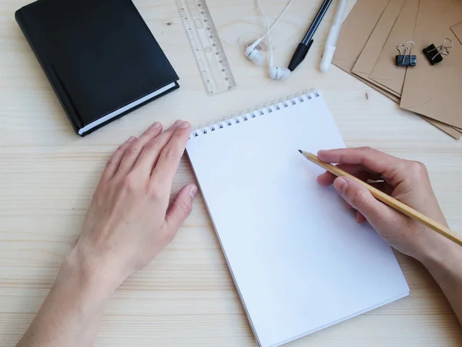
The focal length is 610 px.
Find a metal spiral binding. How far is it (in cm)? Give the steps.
Pixel: (256, 112)
Edges: (191, 134), (317, 91)
Span in the image = √((317 − 191)² + (134 − 91)²) = 133 px
Actual span ≈ 14.0 cm
Distance = focal length × actual span ÷ span in the image = 610 × 14.0 ÷ 133 = 64.2 cm
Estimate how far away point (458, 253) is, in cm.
59.1
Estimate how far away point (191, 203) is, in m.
0.60
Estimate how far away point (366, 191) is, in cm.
56.9
